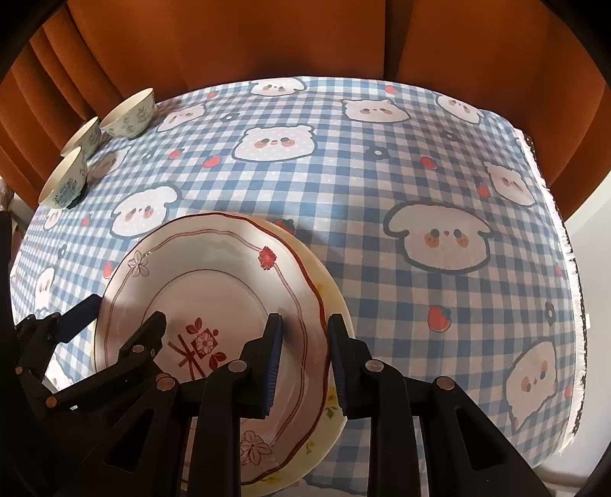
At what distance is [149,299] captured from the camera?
138mm

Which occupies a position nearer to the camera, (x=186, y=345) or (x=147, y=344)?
(x=147, y=344)

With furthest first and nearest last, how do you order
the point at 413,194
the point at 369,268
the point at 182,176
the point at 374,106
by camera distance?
the point at 374,106
the point at 182,176
the point at 413,194
the point at 369,268

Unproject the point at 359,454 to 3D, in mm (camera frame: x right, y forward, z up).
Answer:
(42, 128, -143)

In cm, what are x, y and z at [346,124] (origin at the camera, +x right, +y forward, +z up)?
(6.0, 27.8, 18.8)

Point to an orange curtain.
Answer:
(267, 38)

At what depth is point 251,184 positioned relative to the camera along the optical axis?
0.781 ft

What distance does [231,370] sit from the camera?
0.237 ft

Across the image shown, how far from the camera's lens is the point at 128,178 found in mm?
274

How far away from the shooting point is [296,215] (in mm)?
216

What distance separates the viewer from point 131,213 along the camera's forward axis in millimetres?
240

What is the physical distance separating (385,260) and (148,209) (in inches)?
10.71

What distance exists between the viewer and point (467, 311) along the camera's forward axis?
0.167m

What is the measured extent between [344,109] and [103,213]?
0.395 metres

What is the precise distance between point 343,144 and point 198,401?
0.286m

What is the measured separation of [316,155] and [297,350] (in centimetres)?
21.9

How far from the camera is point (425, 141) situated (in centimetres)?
25.9

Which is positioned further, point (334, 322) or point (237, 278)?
point (237, 278)
